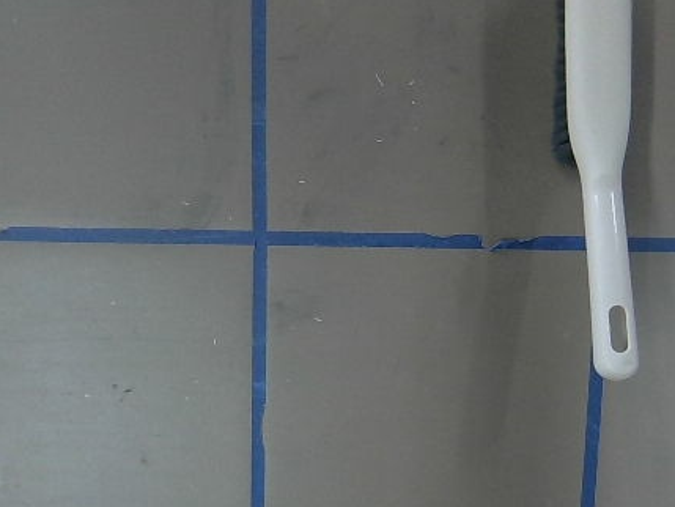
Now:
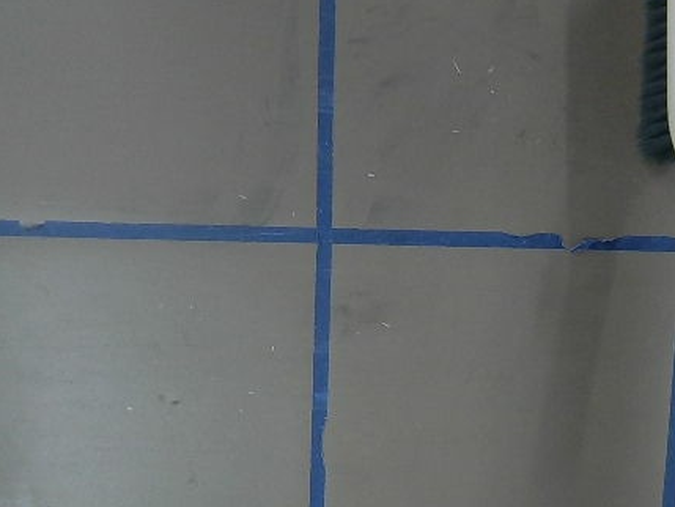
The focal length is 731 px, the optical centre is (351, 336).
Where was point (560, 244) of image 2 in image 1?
[480, 244]
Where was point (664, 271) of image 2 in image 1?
[579, 269]
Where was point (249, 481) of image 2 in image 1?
[196, 462]
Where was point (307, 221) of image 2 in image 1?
[244, 224]
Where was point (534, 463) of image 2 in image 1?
[459, 448]
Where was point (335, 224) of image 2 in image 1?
[270, 227]
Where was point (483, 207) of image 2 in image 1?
[407, 210]
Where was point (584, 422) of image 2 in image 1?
[506, 410]
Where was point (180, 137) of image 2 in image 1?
[127, 150]
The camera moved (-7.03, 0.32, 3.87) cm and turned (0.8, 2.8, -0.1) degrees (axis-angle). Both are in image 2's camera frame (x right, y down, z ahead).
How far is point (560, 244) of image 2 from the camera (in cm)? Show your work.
In image 1: (480, 244)
Lens distortion: small
With the camera's turn undone = (480, 244) rotated by (-0.8, -2.8, 0.1) degrees = (443, 255)
Disparity in x = 443 − 560 = -117 px
Pixels from centre = 443 − 351 = 92 px
Depth = (focal length × move right − pixels from centre × move ahead) ÷ disparity = (731 × (-7.03) − 92 × 3.87) ÷ (-117) = (-5138.93 − 356.04) ÷ (-117) = -5494.97 ÷ (-117) = 47.0 cm
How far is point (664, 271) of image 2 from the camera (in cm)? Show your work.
In image 1: (579, 269)
Lens distortion: small
With the camera's turn undone = (579, 269) rotated by (-0.8, -2.8, 0.1) degrees = (540, 280)
Disparity in x = 540 − 664 = -124 px
Pixels from centre = 540 − 351 = 189 px
Depth = (focal length × move right − pixels from centre × move ahead) ÷ disparity = (731 × (-7.03) − 189 × 3.87) ÷ (-124) = (-5138.93 − 731.43) ÷ (-124) = -5870.36 ÷ (-124) = 47.3 cm
